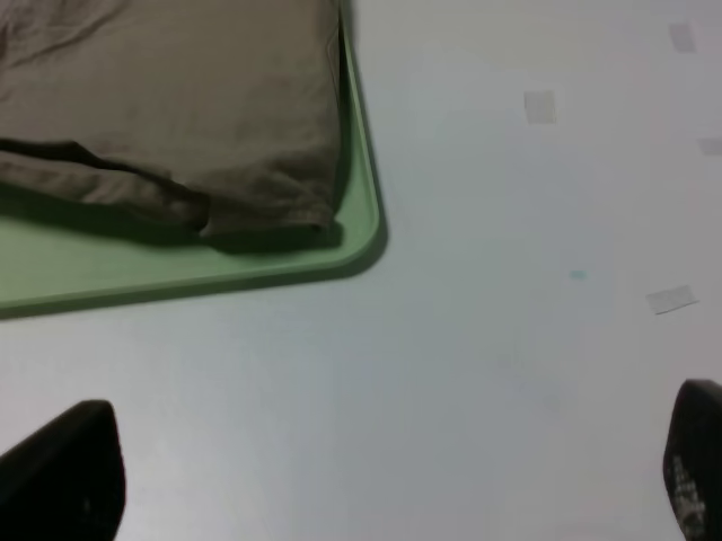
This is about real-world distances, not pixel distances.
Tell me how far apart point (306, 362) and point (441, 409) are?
7.4 centimetres

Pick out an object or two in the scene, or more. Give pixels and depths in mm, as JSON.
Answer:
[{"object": "tray", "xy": [355, 225], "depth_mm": 396}]

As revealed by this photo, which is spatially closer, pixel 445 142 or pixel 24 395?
pixel 24 395

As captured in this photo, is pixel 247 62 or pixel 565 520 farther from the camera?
pixel 247 62

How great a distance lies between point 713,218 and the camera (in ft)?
1.333

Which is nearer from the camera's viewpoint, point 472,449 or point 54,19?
point 472,449

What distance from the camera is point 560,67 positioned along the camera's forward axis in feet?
1.534

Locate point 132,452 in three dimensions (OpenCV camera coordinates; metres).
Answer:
(-0.110, 0.090, 0.335)

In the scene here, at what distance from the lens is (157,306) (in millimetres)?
376

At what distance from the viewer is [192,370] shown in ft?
1.170

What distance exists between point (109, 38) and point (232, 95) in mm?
103

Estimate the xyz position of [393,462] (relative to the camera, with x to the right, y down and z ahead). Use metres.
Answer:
(0.016, 0.095, 0.333)

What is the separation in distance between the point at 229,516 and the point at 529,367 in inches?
6.53

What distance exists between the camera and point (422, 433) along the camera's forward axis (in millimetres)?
340

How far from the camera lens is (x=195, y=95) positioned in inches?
16.00

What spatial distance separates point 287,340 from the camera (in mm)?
365

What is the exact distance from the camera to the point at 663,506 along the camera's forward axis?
0.324 metres
